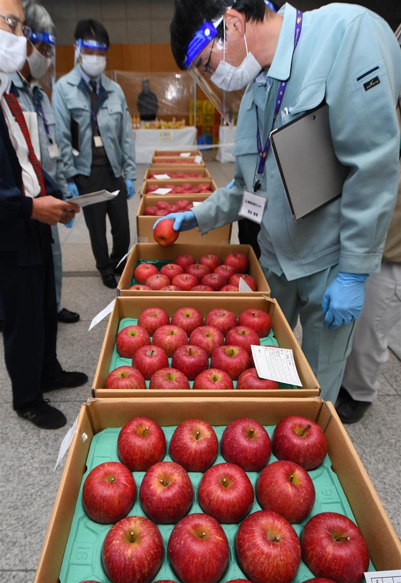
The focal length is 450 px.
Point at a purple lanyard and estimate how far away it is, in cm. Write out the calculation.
Pixel: (278, 104)
Edge pixels: (255, 186), (301, 11)
Size in pixels = √((301 - 255)² + (186 - 11)²) = 181 px
Actual size ≈ 51.2 cm
Distance = focal length · actual size / size in pixels = 450 · 51.2 / 181 = 127.3 cm
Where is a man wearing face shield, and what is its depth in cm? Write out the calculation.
Pixel: (96, 145)
Edge pixels: (82, 21), (114, 286)
Size in pixels = √((114 - 82)² + (286 - 21)²) = 267 px
Actual size ≈ 162.4 cm
Distance = focal length · actual size / size in pixels = 450 · 162.4 / 267 = 273.7 cm
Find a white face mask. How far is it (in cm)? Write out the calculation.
Pixel: (236, 73)
Edge pixels: (216, 85), (255, 59)
Size in pixels = √((255 - 216)² + (85 - 59)²) = 47 px
Actual size ≈ 13.4 cm
Distance = focal length · actual size / size in pixels = 450 · 13.4 / 47 = 128.3 cm
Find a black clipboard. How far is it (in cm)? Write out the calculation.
Pixel: (308, 162)
Edge pixels: (305, 113), (312, 212)
Size in pixels = √((312 - 305)² + (212 - 113)²) = 99 px
Actual size ≈ 26.6 cm
Distance = focal length · actual size / size in pixels = 450 · 26.6 / 99 = 120.9 cm
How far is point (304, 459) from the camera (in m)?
0.983
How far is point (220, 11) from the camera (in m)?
1.149
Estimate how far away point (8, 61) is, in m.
1.411
